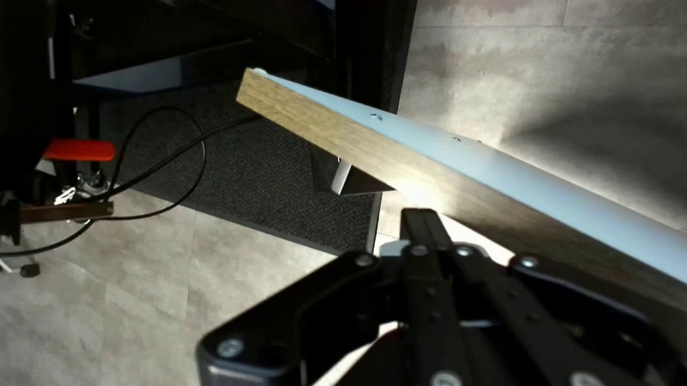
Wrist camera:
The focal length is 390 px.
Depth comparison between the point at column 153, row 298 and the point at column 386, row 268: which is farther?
point at column 153, row 298
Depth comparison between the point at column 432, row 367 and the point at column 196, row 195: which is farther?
point at column 196, row 195
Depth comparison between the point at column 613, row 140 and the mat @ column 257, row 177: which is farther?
mat @ column 257, row 177
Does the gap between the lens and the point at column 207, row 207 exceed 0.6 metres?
yep
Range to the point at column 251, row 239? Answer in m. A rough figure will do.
1.12
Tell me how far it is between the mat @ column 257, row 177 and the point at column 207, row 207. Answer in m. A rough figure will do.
0.23
